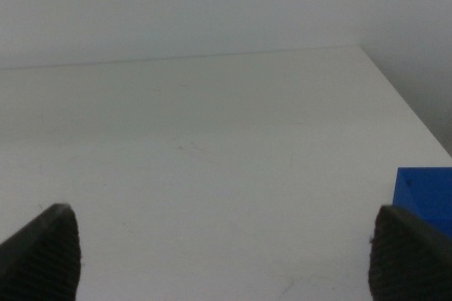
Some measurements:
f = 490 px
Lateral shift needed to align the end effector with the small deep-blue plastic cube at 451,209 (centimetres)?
13.8 cm to the right.
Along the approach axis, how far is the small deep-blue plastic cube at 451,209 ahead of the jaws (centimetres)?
About 14.6 cm.
